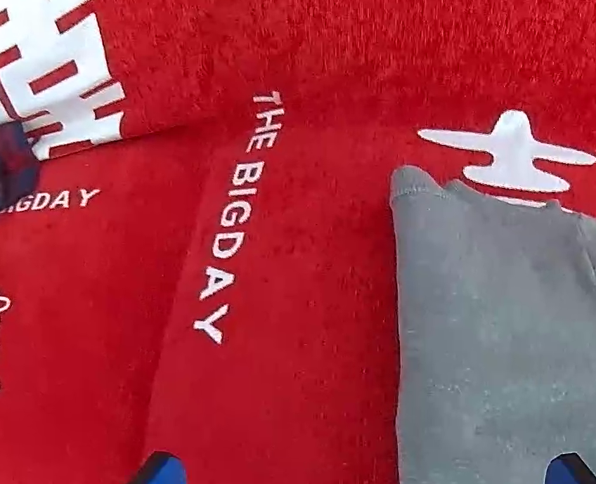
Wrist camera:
The distance from the camera to point (254, 97) minus the distance to point (66, 395) comes out to 94 millimeters.
Taking point (438, 338) as the reference, point (166, 167) is farther away by 224 millimeters.
Of the two, point (164, 83) and point (556, 468), the one nearest the camera is point (556, 468).
Going straight from point (254, 97) to point (166, 167) covers 125 millimeters.
In this image, the depth of point (68, 287) is roughly 414 millimeters.
The estimated distance from point (164, 83) to point (438, 338) is 386 millimeters.
